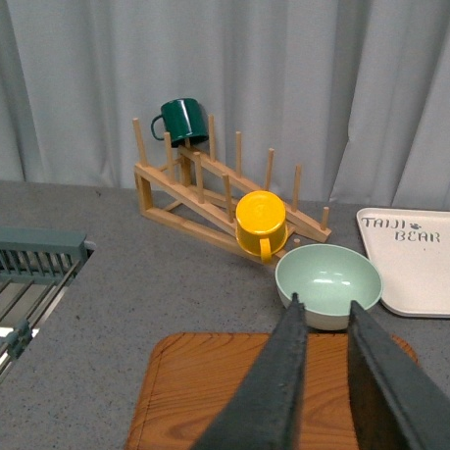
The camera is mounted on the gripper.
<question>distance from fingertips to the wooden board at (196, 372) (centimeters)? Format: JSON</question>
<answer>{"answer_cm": 35.7}</answer>
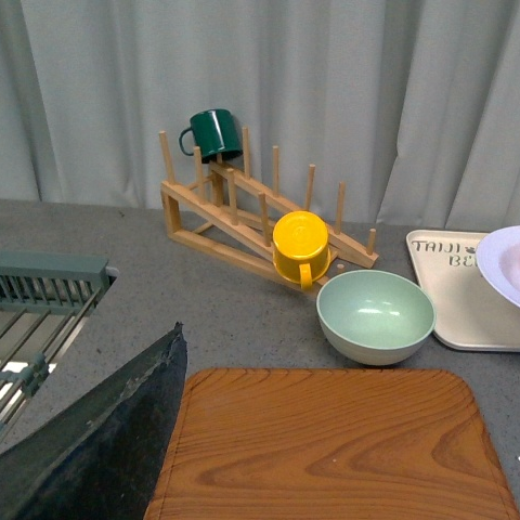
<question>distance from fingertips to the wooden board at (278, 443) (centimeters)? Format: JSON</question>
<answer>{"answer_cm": 33.0}</answer>
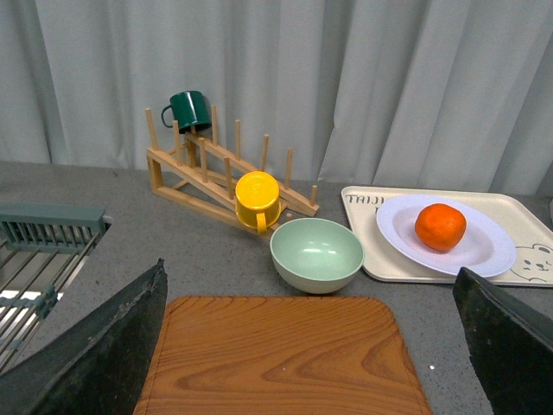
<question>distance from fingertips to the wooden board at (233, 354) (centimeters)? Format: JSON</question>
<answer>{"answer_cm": 33.5}</answer>
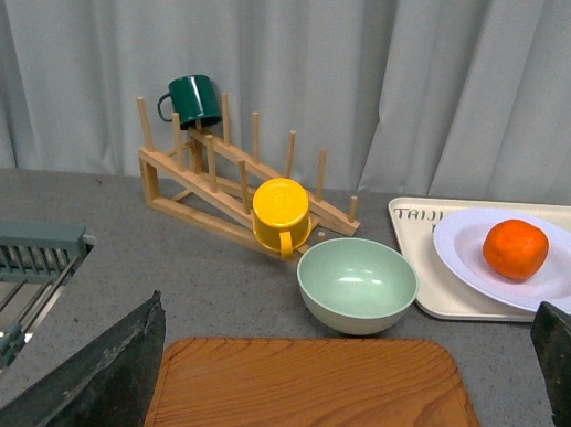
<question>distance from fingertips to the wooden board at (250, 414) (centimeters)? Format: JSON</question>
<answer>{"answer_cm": 33.3}</answer>
